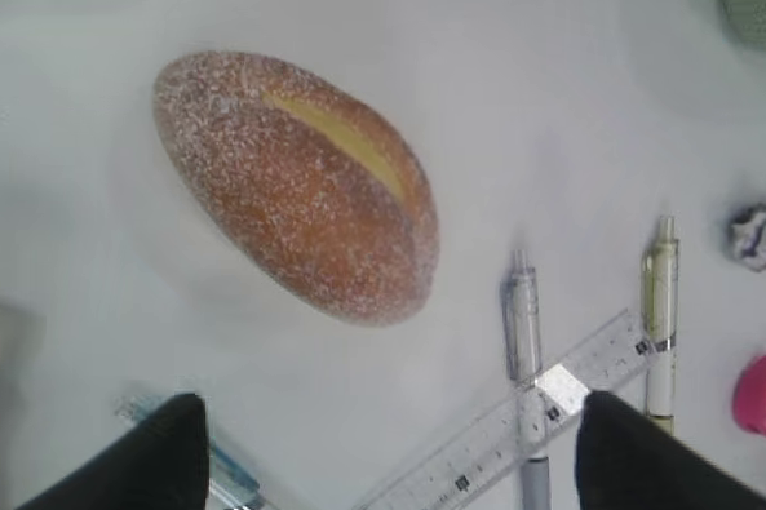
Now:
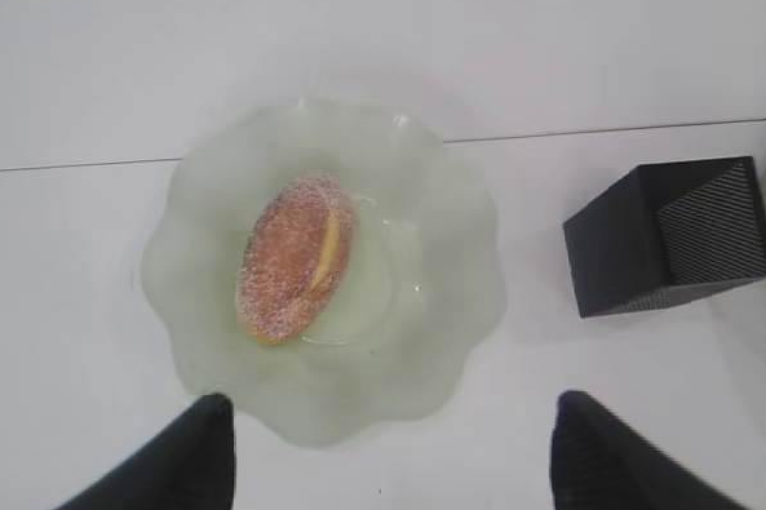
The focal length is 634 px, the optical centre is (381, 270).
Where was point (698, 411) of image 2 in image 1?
[580, 50]
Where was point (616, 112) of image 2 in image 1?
out of view
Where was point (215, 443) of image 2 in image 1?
on the gripper
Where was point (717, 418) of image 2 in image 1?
[604, 66]
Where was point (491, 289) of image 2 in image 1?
out of view
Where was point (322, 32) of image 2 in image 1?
out of view
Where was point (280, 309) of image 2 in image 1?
out of view
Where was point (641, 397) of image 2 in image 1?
[500, 14]
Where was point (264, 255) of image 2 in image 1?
out of view
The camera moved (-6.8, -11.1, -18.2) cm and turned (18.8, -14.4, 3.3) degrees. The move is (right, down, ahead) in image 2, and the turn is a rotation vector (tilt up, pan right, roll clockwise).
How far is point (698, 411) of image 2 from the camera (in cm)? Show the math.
Same point in image 1: (580, 50)
Lens distortion: small
Corrected for the turn = (580, 50) rotated by (-18.8, 14.4, -3.3) degrees = (747, 239)
Shift in y = 239 − 411 = -172 px
Pixels from centre = 239 − 270 = -31 px
Depth = (focal length × move down − pixels from centre × move ahead) ÷ shift = (634 × (-11.1) − (-31) × (-18.2)) ÷ (-172) = (-7037.4 − 564.2) ÷ (-172) = -7601.6 ÷ (-172) = 44.2 cm
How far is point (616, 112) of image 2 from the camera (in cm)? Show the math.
Same point in image 1: out of view, so can't triangulate
Depth ≈ 49.7 cm
